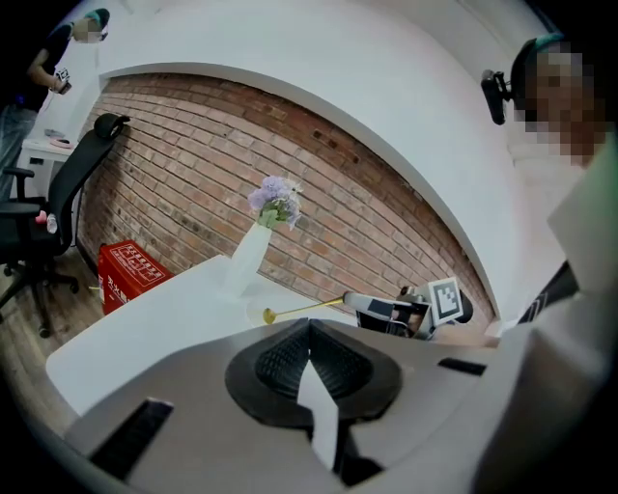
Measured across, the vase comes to 3 inches.
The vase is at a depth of 14 inches.
